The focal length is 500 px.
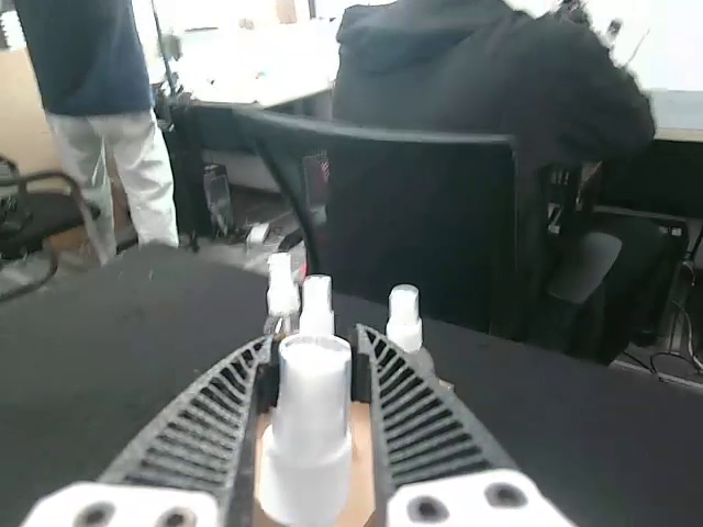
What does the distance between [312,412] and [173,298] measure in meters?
0.481

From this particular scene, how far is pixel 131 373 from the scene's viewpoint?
46.6 centimetres

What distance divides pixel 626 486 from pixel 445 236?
1.167 feet

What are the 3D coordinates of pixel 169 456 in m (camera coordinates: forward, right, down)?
(0.086, -0.030, 0.034)

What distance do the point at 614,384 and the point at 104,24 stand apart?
1.472 m

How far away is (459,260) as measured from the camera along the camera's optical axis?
0.650 meters

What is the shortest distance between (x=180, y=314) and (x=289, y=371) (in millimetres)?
449

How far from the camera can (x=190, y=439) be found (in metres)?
0.090

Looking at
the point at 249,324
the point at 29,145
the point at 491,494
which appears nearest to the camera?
the point at 491,494

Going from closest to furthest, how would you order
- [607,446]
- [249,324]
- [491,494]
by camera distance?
[491,494] < [607,446] < [249,324]

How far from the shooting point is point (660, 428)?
378 mm

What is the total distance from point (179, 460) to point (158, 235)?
176.4 cm

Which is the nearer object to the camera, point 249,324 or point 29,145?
point 249,324

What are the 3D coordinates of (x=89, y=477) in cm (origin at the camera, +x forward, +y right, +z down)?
(37.1, -18.7, 16.1)

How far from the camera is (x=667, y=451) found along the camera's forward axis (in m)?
0.360

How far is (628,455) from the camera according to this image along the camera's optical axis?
360 mm

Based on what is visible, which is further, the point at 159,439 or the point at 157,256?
the point at 157,256

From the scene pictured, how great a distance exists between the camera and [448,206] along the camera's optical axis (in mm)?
608

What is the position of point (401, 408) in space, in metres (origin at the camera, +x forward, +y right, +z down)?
(0.102, 0.012, 0.030)

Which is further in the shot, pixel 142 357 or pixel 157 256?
pixel 157 256

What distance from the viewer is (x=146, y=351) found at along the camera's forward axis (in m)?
0.492

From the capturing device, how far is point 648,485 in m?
0.337

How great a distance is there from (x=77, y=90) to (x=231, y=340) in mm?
1262
